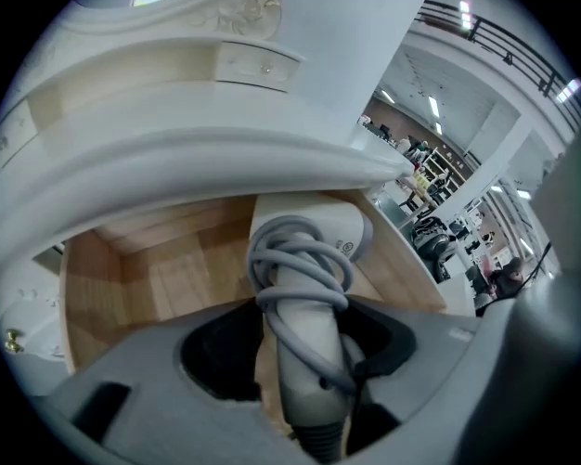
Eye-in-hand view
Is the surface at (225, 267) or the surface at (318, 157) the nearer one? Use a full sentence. When the surface at (225, 267) and the surface at (318, 157) are compared by distance to the camera, the closer is the surface at (318, 157).
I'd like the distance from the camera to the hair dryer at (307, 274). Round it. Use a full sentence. The z-distance from the camera to the hair dryer at (307, 274) is 8 cm.
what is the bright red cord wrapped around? The cord is grey, not red; it's around the hair dryer.
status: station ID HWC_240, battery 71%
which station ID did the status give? HWC_240
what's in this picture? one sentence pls A gripper holds a hair dryer with its cord wrapped around it at an open wooden drawer in a white piece of furniture, with a cluttered room behind.
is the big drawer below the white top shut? No, it's open.
